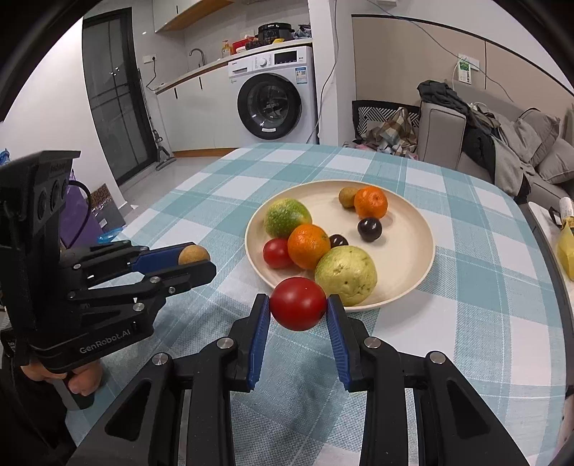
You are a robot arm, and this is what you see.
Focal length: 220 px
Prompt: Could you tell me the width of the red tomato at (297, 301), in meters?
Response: About 0.030 m

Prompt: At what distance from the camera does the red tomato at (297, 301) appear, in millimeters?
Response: About 110 mm

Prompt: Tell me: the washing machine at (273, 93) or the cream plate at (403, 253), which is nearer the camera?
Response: The cream plate

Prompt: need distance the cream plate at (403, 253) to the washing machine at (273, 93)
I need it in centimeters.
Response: About 158.6 cm

